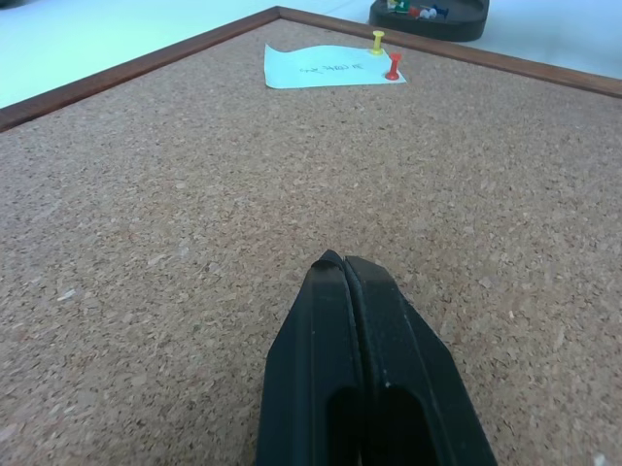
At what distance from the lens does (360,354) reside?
0.065m

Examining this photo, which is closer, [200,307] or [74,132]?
[200,307]

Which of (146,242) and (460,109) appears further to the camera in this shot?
(460,109)

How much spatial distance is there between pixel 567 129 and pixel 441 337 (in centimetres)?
13.2

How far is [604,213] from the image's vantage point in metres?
0.134

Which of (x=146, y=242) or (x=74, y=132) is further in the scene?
(x=74, y=132)

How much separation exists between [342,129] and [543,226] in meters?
0.090

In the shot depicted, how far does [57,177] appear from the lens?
0.149m

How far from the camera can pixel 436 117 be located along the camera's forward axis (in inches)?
7.08

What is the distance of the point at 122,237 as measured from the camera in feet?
0.411

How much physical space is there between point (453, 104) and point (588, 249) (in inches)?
3.86

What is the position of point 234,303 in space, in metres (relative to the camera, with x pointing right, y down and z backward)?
(-0.022, 0.019, -0.107)

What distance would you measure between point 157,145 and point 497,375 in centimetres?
15.1

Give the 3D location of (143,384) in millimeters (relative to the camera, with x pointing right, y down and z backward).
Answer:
(-41, 36, -92)

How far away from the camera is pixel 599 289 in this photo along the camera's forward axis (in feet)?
0.365

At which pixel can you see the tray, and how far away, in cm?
(428,23), 28.4 cm

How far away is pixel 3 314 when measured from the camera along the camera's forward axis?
10.5cm

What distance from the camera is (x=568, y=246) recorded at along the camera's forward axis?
123 mm
